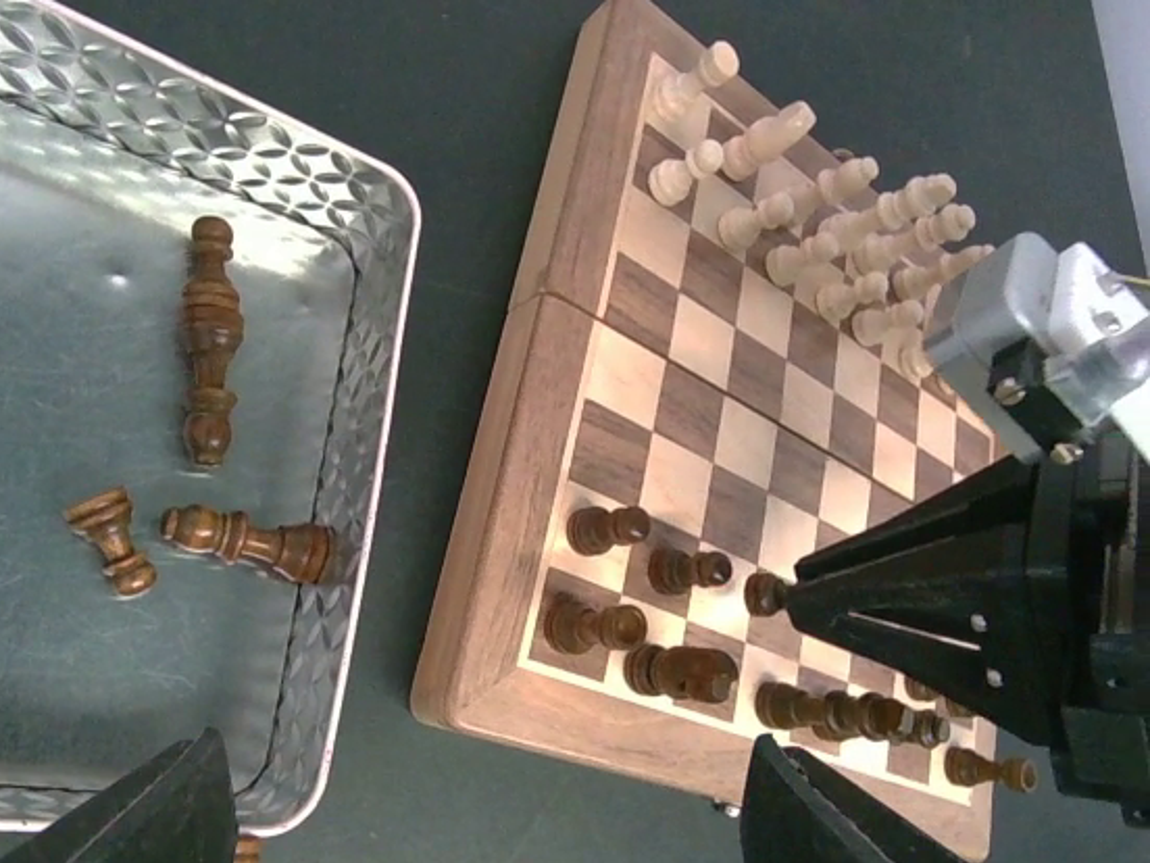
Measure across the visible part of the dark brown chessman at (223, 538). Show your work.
Actual size ≈ 4.3 cm
Edge pixels: (162, 528), (328, 557)
Size in the image = √((328 − 162)² + (557 − 528)²) = 169 px
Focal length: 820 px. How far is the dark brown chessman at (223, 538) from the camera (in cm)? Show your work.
Depth = focal length × actual size ÷ size in the image = 820 × 4.3 ÷ 169 = 20.9 cm
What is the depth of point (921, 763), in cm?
34.6
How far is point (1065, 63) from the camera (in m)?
0.589
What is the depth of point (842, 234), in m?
0.350
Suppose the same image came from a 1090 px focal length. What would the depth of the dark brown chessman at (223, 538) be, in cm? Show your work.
Depth = focal length × actual size ÷ size in the image = 1090 × 4.3 ÷ 169 = 27.7 cm
